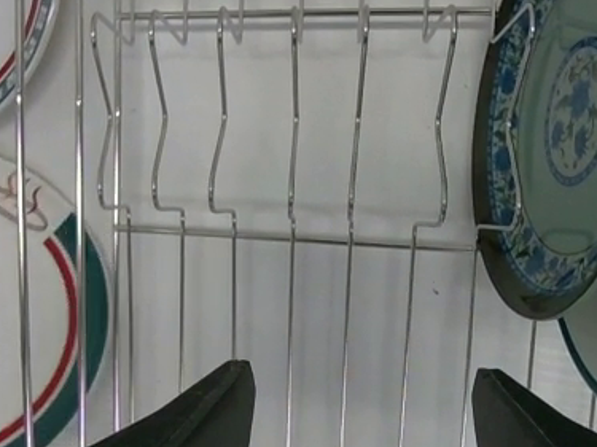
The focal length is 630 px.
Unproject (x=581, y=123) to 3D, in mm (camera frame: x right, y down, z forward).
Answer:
(102, -36, 219)

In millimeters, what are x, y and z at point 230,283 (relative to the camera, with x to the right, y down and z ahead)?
(-37, 34, 353)

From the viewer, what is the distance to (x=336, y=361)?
335mm

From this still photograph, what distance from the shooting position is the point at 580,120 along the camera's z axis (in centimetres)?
22.1

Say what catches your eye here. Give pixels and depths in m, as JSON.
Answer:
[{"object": "rack floor", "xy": [362, 379], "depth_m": 0.331}, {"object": "patterned teal plate", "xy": [573, 108], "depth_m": 0.225}]

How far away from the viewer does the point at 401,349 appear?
1.061 feet

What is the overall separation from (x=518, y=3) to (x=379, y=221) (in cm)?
12.2

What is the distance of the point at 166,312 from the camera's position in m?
0.366

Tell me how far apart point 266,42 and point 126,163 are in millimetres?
105

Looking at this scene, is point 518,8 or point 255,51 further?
point 255,51

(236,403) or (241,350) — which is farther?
(241,350)

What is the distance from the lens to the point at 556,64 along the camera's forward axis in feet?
0.786

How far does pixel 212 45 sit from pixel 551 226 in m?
0.210

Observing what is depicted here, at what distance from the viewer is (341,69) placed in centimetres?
33.2

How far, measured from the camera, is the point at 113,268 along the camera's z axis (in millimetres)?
374

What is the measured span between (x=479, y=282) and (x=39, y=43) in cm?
27.7

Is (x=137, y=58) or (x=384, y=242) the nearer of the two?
(x=384, y=242)

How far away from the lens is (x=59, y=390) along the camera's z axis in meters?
0.384
